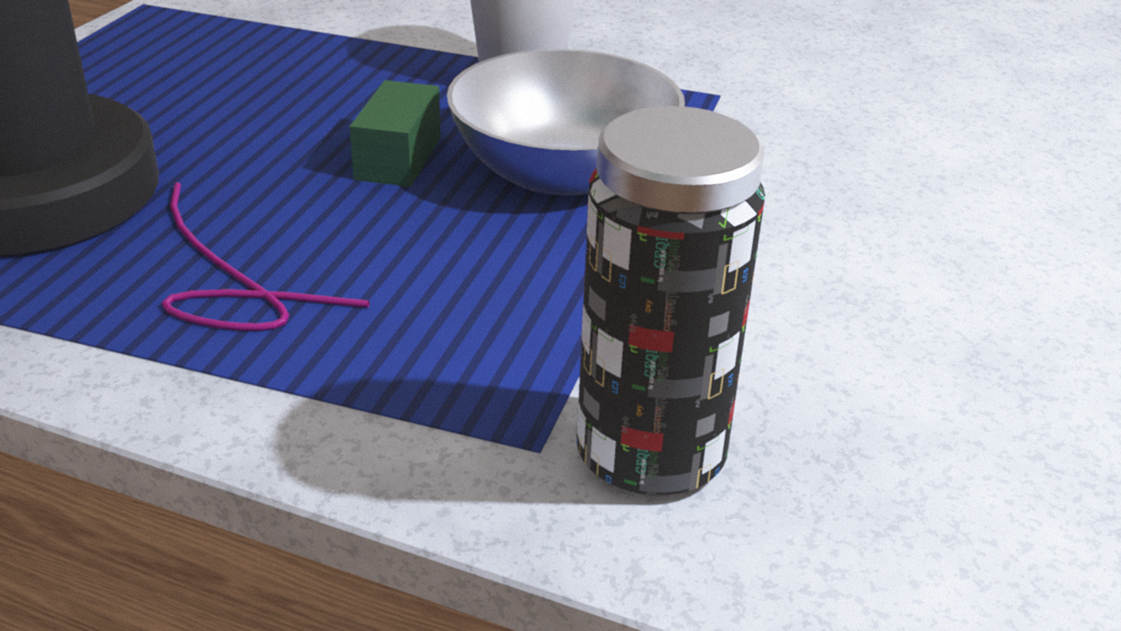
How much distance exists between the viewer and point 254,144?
29.73 inches

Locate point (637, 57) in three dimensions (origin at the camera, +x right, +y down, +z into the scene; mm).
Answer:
(58, -192, 891)

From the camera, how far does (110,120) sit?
2.294 ft

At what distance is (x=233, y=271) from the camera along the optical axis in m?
0.629

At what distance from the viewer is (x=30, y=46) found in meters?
0.615

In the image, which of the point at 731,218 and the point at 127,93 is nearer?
the point at 731,218

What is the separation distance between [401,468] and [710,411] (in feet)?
0.448

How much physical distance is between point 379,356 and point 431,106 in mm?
220

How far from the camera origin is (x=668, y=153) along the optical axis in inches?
17.00

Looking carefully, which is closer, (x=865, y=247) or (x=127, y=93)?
(x=865, y=247)

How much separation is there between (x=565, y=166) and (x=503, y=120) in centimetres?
10.9

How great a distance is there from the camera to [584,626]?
46.1 centimetres

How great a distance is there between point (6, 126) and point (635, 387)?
379mm

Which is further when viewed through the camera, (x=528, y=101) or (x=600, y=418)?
(x=528, y=101)

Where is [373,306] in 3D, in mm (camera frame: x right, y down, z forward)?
(-96, -5, 613)

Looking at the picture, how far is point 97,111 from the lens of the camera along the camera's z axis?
2.324 ft

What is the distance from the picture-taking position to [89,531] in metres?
1.594

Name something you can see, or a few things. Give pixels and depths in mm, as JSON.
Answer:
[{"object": "block", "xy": [395, 133], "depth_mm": 697}]
